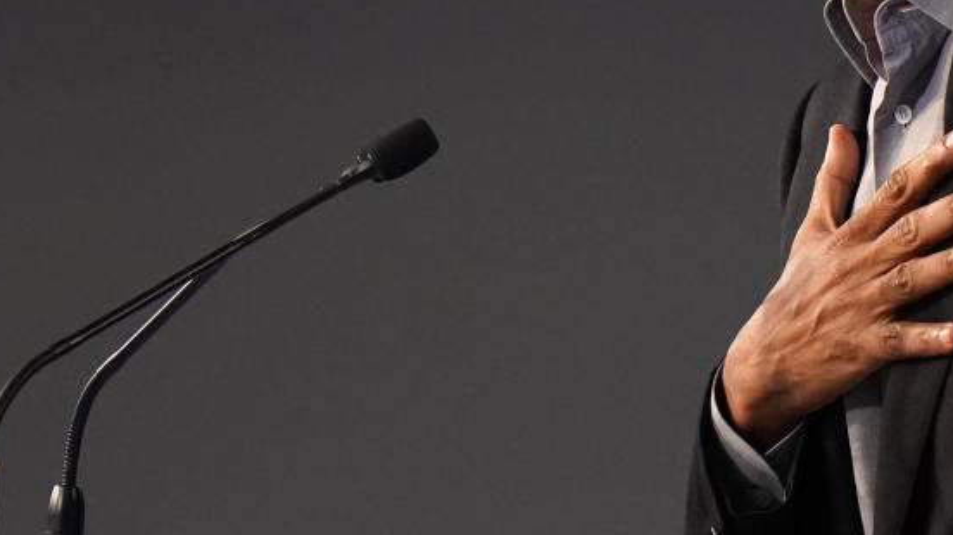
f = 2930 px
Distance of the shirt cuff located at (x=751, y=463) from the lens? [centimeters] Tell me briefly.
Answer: From the lens, the shirt cuff located at (x=751, y=463) is about 162.6 cm away.
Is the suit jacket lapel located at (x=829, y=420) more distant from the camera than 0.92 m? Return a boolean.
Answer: true
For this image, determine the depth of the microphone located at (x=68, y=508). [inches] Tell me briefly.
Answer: From the viewpoint of this photo, the microphone located at (x=68, y=508) is 79.1 in away.
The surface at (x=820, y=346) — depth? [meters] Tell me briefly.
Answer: Looking through the camera, the surface at (x=820, y=346) is about 1.568 m away.
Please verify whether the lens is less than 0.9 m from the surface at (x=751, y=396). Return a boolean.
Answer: false
